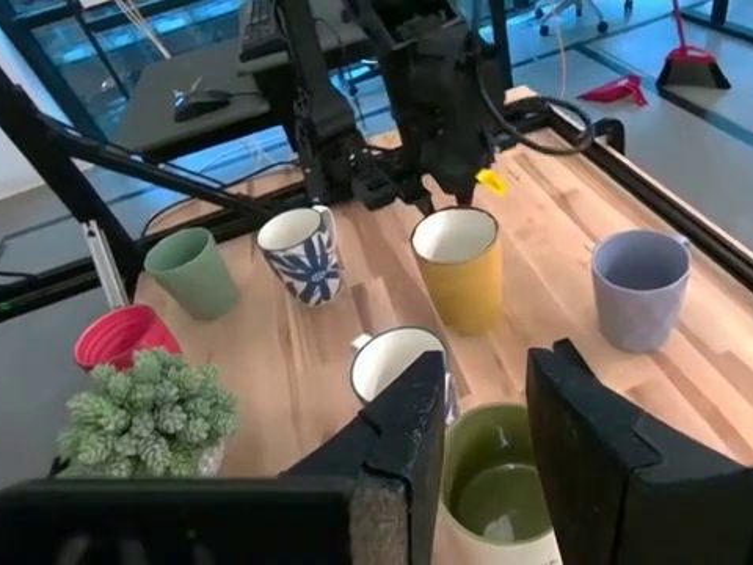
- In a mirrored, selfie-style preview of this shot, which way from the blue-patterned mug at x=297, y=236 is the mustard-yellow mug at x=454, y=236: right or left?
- left
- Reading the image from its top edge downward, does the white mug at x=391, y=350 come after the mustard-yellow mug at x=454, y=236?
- yes
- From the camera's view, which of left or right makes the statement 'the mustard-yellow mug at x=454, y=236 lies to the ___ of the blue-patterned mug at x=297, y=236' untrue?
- left
